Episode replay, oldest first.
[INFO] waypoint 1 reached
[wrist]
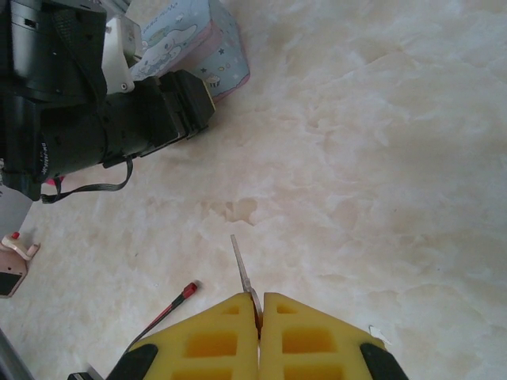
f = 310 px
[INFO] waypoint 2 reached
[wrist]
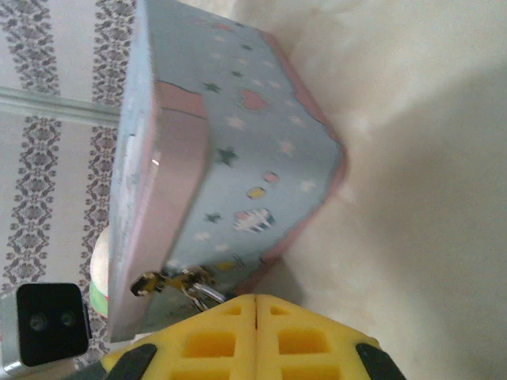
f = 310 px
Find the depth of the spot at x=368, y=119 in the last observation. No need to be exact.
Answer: 5 in.
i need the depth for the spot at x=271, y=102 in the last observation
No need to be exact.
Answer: 5 in.
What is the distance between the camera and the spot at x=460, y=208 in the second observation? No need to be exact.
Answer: 3 in.
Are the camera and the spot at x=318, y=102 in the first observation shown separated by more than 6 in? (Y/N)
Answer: Y.
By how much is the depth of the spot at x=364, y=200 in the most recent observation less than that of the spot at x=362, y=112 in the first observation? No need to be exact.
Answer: 6 in.
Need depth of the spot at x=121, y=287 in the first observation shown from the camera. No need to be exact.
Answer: 15 in.
